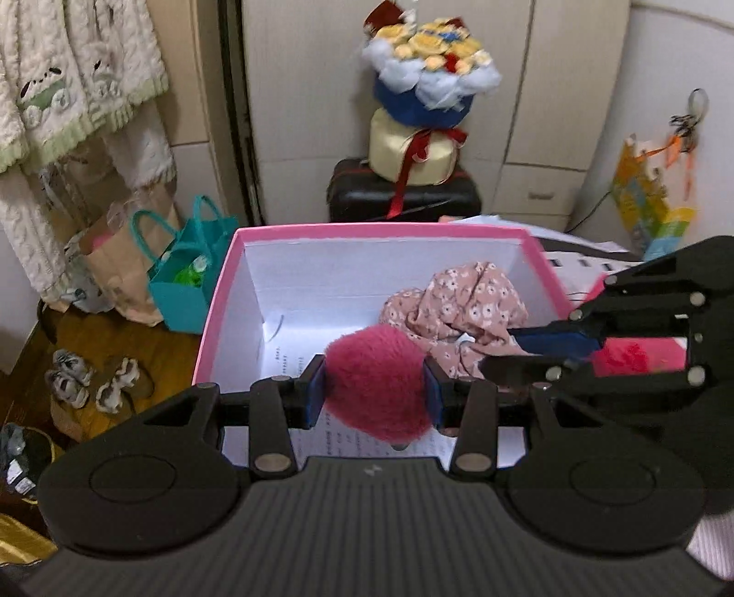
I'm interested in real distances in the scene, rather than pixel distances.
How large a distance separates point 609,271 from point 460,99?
1.266 feet

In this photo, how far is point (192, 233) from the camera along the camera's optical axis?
88.4cm

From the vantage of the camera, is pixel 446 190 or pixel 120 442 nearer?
pixel 120 442

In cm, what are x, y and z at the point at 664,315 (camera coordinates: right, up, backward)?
(12.0, -1.3, -10.0)

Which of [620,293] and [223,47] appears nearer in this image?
[620,293]

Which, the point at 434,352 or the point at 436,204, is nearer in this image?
the point at 434,352

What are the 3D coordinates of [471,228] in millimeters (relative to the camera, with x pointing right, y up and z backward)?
(67, 36, -219)

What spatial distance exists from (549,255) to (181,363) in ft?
3.395

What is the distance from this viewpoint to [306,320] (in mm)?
274

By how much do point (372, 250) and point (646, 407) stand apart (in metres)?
0.183

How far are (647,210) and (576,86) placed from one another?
41.5cm

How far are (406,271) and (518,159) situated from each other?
2.776 ft

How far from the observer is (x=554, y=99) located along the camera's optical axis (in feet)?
2.462

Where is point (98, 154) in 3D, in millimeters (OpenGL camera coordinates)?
(-841, 396, -750)

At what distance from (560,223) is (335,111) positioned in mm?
860

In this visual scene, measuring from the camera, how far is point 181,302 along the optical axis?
732 millimetres

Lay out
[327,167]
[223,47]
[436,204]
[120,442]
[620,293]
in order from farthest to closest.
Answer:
[327,167], [436,204], [223,47], [620,293], [120,442]

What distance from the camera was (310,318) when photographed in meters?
0.272

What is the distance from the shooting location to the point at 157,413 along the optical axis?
72 mm

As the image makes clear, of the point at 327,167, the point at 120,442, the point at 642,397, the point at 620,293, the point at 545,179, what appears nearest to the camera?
the point at 120,442

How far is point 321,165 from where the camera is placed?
86.1cm

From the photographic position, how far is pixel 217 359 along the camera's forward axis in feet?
0.530

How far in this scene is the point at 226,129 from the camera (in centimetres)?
92.2
